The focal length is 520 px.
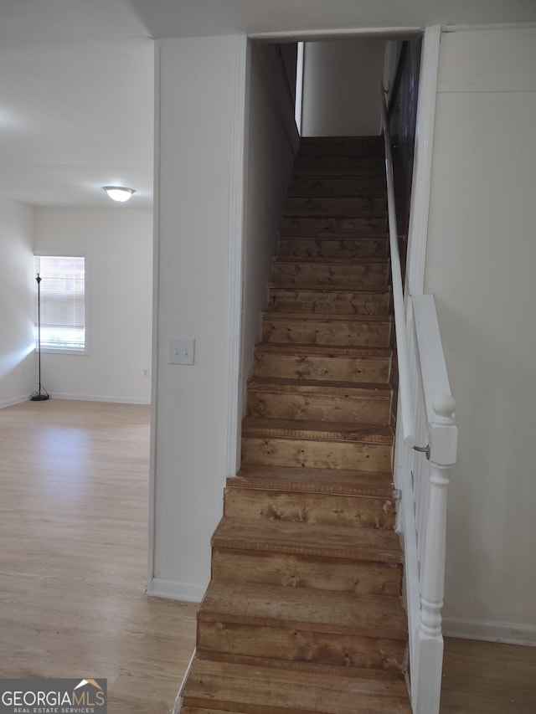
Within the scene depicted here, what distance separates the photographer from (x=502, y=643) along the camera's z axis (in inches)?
88.3

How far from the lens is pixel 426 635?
1.52 meters

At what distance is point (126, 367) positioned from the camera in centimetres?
674

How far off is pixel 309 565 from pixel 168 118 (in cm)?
200

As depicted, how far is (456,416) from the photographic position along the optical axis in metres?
2.22

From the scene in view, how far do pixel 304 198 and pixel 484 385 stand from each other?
7.51 feet

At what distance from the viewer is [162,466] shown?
7.99 feet

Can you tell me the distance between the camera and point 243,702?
5.60 feet

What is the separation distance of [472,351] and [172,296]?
1338 millimetres

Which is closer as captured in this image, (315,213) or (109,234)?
(315,213)

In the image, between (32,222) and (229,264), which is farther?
(32,222)

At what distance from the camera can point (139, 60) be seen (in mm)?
2438

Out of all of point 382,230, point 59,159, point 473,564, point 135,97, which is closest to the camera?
point 473,564

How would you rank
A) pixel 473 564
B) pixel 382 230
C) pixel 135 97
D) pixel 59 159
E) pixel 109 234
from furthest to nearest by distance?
pixel 109 234 → pixel 59 159 → pixel 382 230 → pixel 135 97 → pixel 473 564

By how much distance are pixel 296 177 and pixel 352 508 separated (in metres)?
2.94

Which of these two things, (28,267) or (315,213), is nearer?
(315,213)

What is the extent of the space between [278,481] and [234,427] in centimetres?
31

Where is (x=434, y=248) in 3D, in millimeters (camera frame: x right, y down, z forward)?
(702, -460, 2180)

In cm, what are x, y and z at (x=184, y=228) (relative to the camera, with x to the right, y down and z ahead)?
(-37, -58, 232)

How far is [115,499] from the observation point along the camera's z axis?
359 cm

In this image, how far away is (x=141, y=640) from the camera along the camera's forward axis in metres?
2.16

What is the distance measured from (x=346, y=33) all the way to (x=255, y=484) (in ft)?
6.44

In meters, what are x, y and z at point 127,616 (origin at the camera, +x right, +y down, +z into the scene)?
(-0.63, 1.17, 2.32)
